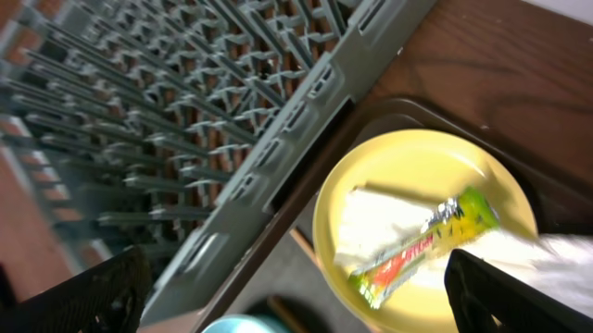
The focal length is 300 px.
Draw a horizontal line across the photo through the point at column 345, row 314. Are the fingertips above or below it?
The fingertips appear above the point at column 345, row 314 in the photo.

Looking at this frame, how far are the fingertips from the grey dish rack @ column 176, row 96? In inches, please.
15.3 inches, roughly.

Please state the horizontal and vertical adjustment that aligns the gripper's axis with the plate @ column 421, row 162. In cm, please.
Move the gripper 12.4 centimeters right and 4.9 centimeters down.

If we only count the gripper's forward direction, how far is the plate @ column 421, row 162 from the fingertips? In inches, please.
7.8 inches along the approach axis.

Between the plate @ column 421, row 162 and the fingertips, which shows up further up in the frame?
In the frame, the plate @ column 421, row 162 appears further up.

